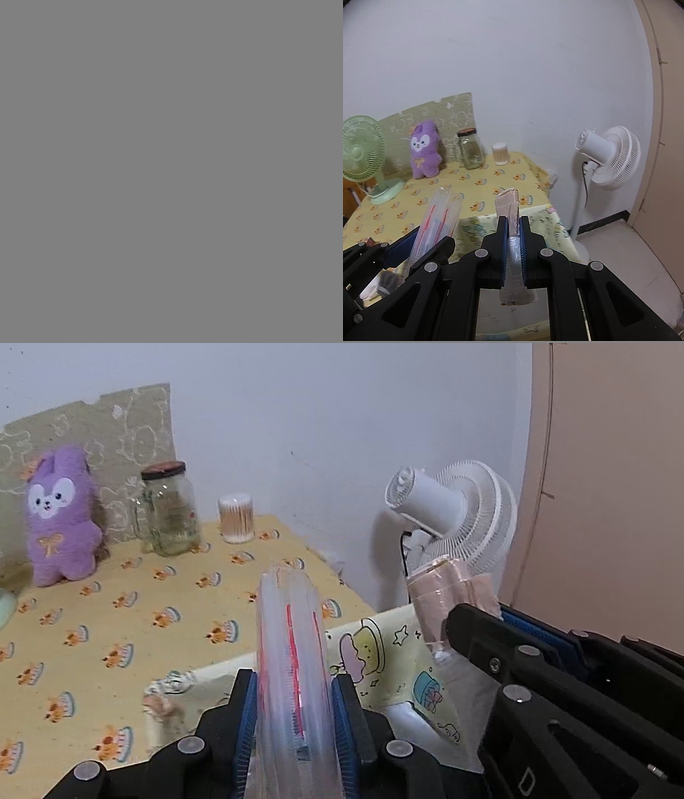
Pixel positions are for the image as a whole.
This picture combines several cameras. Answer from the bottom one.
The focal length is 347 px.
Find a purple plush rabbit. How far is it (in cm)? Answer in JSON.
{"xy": [60, 520], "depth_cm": 43.9}
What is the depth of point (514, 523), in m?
0.568
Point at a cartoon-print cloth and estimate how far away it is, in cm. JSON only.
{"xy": [400, 655], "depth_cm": 23.3}
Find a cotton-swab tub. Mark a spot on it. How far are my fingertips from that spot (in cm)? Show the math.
Where the fingertips would meet: at (291, 682), depth ≈ 13.1 cm
Cotton-swab tub: at (237, 520), depth ≈ 54.5 cm
Forward = object depth - fingertip depth = 54.5 - 13.1 = 41.4 cm
Right of the fingertips ≈ -8.6 cm
Down from the fingertips ≈ -15.2 cm
Distance = √(forward² + right² + down²) = √(41.4² + (-8.6)² + (-15.2)²) = 44.9 cm
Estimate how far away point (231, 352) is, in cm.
50.8
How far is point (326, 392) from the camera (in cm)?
61.2
